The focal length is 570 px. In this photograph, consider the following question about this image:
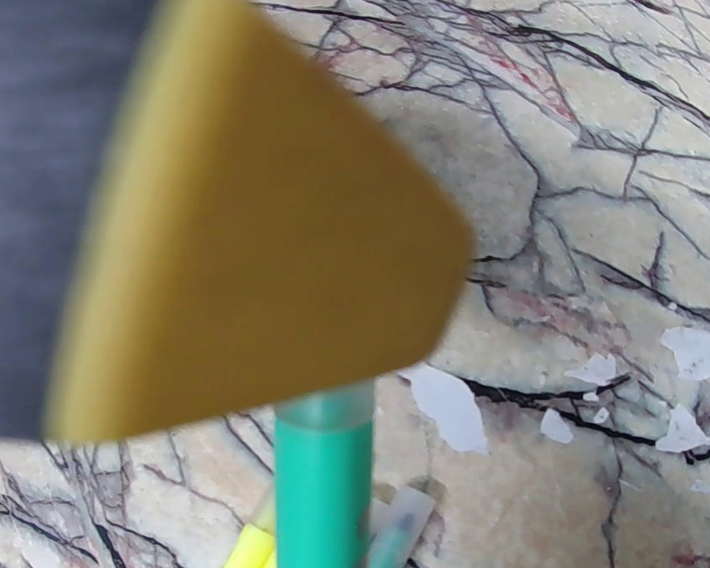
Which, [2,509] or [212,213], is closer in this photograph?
[212,213]

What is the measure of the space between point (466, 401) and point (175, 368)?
19.9 cm

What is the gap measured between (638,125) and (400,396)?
0.640ft

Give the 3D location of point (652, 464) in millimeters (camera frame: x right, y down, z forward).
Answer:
(119, 68, 192)

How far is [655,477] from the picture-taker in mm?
189

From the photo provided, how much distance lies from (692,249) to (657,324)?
0.150 ft

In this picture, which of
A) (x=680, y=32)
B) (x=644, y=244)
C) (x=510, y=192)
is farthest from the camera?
(x=680, y=32)

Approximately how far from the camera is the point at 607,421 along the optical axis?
0.20 m

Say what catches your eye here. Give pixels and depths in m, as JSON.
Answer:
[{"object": "pen", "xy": [324, 523], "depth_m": 0.074}]

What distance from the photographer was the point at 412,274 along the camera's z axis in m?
0.05

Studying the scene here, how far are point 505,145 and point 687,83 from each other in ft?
0.44

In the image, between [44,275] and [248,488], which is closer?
[44,275]

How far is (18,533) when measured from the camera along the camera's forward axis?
9.20 inches

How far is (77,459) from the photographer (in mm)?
248

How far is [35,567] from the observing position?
22.3 cm

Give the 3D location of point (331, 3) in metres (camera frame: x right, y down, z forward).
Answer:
(-0.014, -0.207, 0.380)

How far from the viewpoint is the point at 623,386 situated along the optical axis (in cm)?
21.0

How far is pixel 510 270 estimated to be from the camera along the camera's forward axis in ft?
0.81
